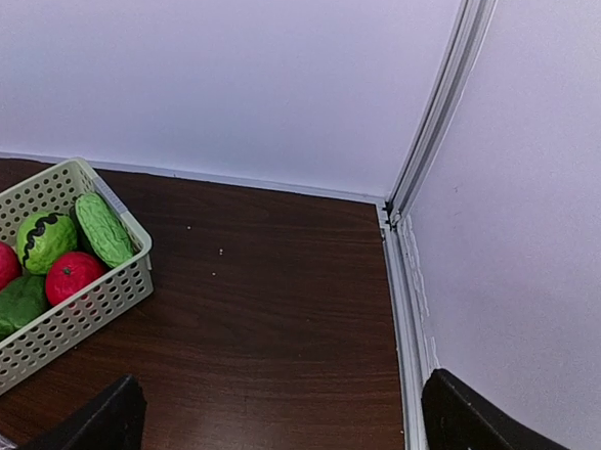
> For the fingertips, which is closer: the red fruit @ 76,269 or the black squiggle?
red fruit
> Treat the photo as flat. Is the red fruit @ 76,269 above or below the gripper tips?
above
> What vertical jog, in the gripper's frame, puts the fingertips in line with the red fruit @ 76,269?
down: 86 mm
